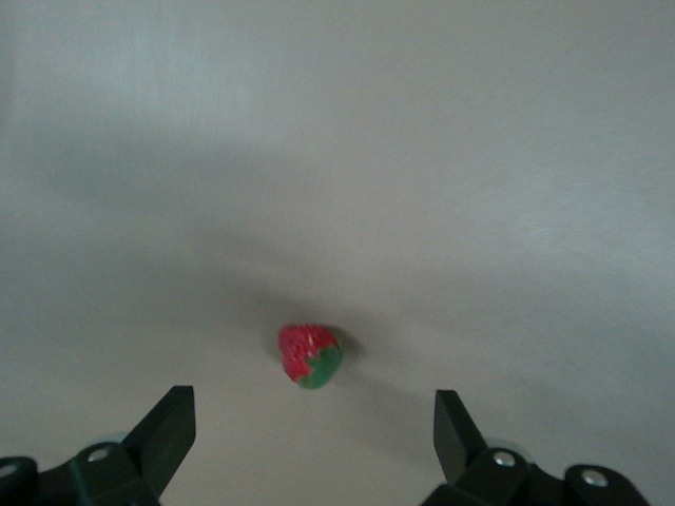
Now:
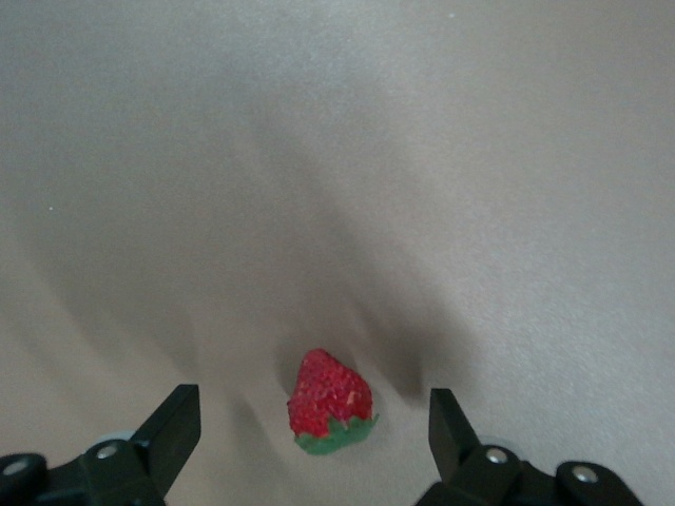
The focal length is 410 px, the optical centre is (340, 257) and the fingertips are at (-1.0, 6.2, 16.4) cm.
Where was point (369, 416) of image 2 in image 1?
[336, 345]
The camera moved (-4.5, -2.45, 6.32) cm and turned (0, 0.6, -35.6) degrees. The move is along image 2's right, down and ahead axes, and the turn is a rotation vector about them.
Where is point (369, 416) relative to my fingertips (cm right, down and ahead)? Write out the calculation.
Match in image 1: (336, 345)
Lens distortion: small
Corrected for the turn = (336, 345) rotated by (0, -0.6, 35.6) degrees = (281, 325)
Disparity in y = 325 - 416 = -91 px
Pixels from centre = 325 - 257 = 68 px
Depth = (focal length * move down - pixels from centre * move ahead) / disparity = (410 * (-2.45) - 68 * 6.32) / (-91) = (-1004.5 - 429.76) / (-91) = -1434.26 / (-91) = 15.8 cm
Right of the camera = (x - centre x) * depth / focal length = (369 - 340) * 15.8 / 410 = 1.1 cm
Down from the camera = (y - centre y) * depth / focal length = (416 - 257) * 15.8 / 410 = 6.1 cm
Offset = (right, down, depth) - fingertips = (1.1, 6.1, 15.8) - (-1.0, 6.2, 16.4) = (2.1, -0.1, -0.6) cm
Between the fingers? maybe
